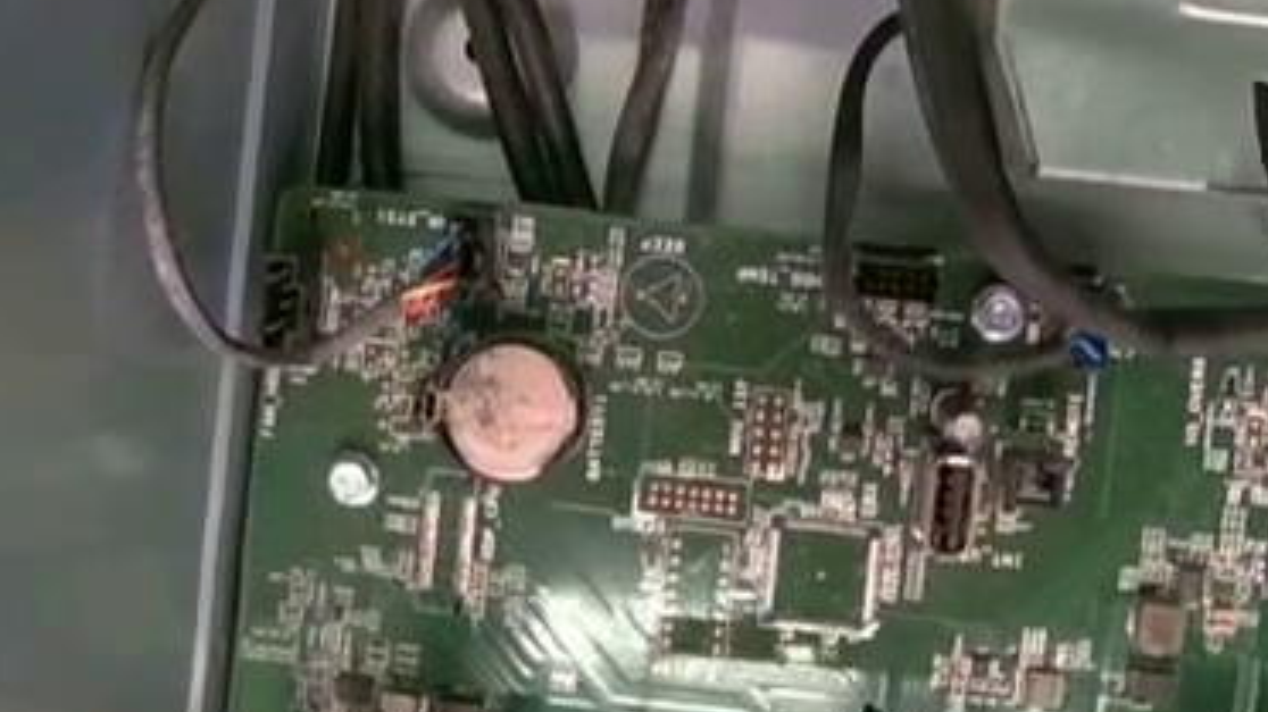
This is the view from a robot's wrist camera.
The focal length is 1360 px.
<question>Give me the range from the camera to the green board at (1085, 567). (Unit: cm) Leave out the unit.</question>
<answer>20.3</answer>
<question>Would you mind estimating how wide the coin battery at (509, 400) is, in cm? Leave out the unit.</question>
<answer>2.1</answer>
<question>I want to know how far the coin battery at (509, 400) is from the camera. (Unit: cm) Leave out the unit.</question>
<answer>19.9</answer>
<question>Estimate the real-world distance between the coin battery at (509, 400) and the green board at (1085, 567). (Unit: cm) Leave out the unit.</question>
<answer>9.0</answer>
